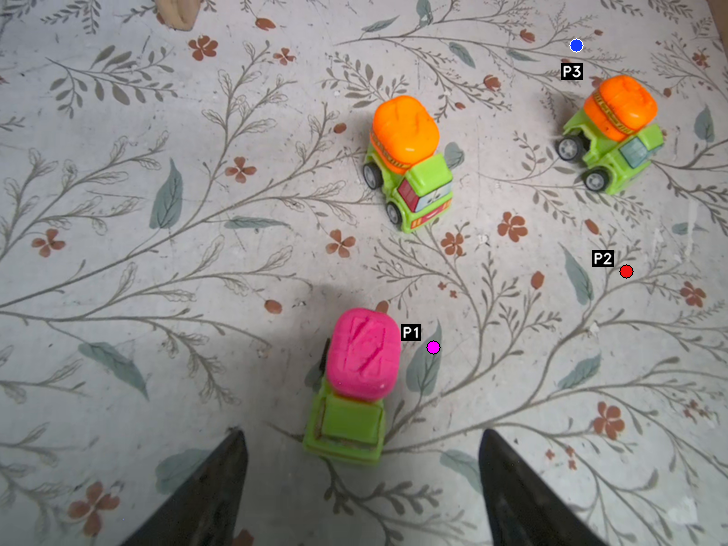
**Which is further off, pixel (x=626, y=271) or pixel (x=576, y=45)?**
pixel (x=576, y=45)

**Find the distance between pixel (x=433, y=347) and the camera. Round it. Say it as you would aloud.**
six inches

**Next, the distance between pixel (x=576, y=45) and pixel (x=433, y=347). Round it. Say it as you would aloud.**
nine inches

